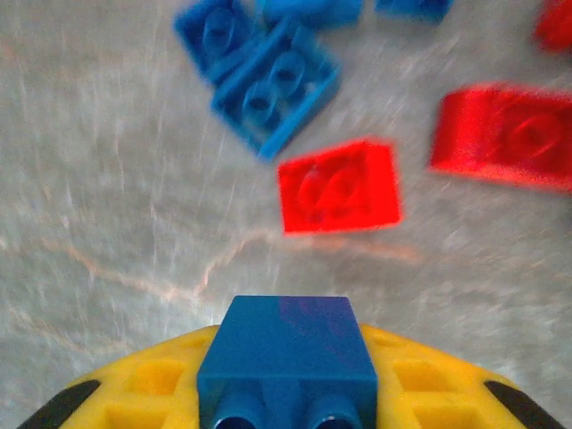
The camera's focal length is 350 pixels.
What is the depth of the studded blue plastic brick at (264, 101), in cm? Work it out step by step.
Real size ~ 4.8 cm
Opposite edges: (235, 131), (319, 46)
Size in pixels = sqrt((319 - 235)**2 + (131 - 46)**2) = 120 px
Depth = focal length * real size / size in pixels = 350 * 4.8 / 120 = 14.0 cm
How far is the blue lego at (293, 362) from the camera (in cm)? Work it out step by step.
Real size ~ 3.0 cm
Opposite edges: (203, 362), (371, 362)
Size in pixels = 371 - 203 = 168 px
Depth = focal length * real size / size in pixels = 350 * 3.0 / 168 = 6.2 cm
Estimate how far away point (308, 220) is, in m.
0.15
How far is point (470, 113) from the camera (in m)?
0.13
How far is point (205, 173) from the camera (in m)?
0.17
